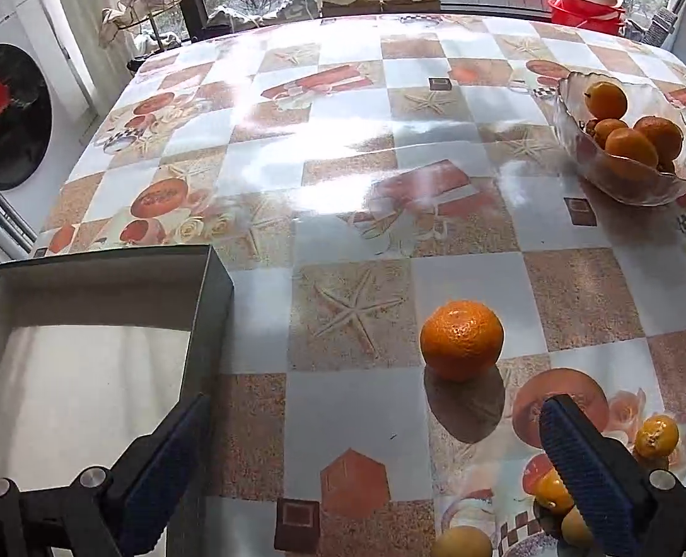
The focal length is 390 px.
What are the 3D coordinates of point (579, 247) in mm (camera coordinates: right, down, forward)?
(143, -20, 205)

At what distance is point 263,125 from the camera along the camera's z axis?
0.303 metres

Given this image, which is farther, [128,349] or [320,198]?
[320,198]

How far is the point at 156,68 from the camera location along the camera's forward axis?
0.425 m

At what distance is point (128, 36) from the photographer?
3.658ft

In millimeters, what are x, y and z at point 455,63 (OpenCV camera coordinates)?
(108, -215, 334)

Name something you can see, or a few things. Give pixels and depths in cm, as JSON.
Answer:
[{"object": "single mandarin", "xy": [461, 339], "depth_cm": 15.3}, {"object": "worktop", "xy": [347, 206], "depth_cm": 24.1}, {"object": "grey shallow tray", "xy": [75, 357], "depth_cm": 20.1}]

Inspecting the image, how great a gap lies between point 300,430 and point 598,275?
18.5cm

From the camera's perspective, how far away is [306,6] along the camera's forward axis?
1291 mm

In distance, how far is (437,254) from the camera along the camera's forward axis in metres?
0.213

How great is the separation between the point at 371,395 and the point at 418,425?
2.7cm

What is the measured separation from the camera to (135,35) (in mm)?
1135

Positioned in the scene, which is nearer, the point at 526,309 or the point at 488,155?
the point at 526,309

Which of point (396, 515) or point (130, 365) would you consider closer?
point (396, 515)

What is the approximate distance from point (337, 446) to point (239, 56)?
42.8 centimetres

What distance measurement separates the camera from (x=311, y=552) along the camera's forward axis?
5.45 inches

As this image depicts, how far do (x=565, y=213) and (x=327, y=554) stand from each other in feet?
0.777

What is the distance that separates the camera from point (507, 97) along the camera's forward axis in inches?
11.60
